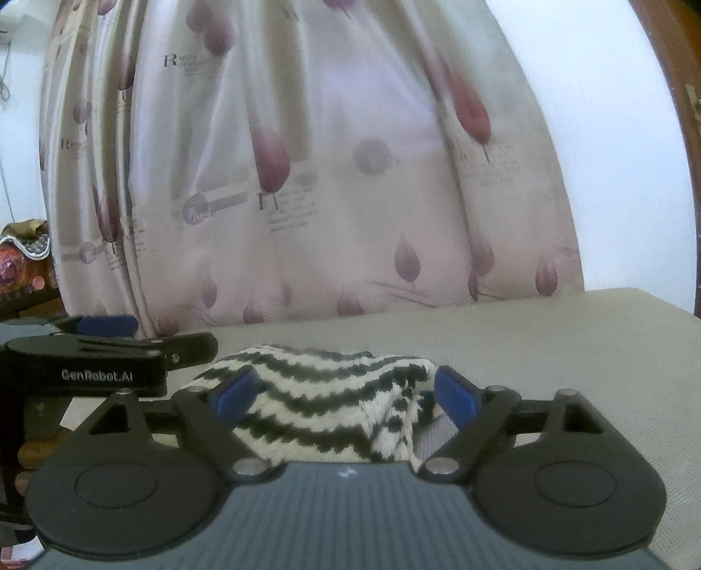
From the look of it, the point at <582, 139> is 51.2 cm from the camera.
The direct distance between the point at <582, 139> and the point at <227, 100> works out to 84.0 cm.
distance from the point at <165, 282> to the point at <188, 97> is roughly 51.4 cm
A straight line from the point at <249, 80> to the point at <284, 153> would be 20.5 cm long.
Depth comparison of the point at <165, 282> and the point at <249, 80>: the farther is the point at <165, 282>.
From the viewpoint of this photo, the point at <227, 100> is 68.3 cm away.
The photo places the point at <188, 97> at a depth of 69.5 cm.
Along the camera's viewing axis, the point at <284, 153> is 62.4 cm out.
